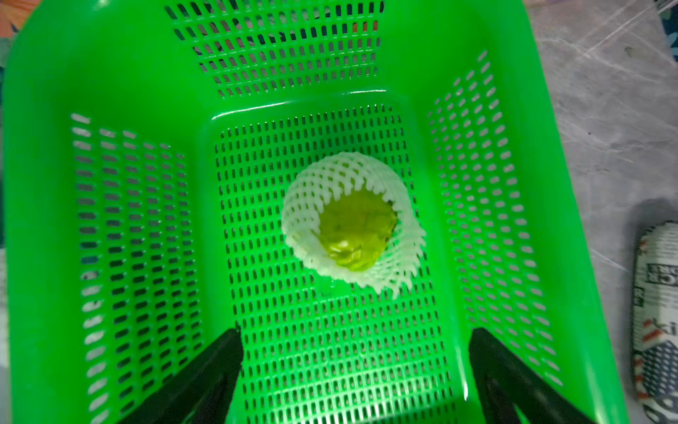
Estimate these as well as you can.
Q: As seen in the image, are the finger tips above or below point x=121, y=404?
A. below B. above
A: B
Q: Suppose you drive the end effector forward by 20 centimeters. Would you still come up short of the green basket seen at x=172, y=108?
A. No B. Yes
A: A
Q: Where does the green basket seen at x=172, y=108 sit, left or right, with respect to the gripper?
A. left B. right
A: A
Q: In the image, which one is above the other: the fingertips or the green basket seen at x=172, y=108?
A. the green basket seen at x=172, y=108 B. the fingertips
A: A
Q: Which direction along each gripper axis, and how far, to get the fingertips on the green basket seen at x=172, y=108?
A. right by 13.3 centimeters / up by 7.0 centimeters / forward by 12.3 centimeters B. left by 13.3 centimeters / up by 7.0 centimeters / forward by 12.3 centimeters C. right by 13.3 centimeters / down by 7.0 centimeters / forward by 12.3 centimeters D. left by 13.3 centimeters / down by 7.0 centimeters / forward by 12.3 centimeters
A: B
